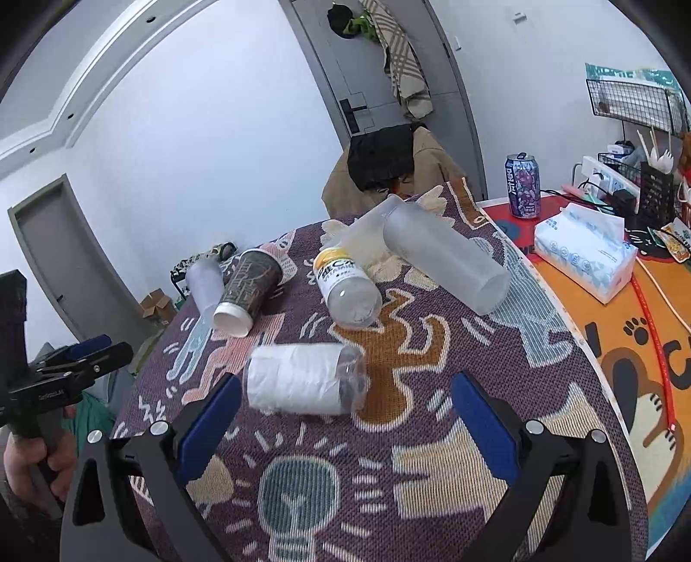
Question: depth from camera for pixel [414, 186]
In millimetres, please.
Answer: That's 851 mm.

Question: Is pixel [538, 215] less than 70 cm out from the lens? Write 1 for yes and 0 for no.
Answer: 1

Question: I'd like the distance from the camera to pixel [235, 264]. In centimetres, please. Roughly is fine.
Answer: 58 cm, roughly.

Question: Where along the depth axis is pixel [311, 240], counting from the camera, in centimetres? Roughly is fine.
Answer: Looks like 55 cm.

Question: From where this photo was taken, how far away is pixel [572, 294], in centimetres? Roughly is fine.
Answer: It's roughly 23 cm from the lens.

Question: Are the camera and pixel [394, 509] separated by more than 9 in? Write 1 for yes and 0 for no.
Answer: 0

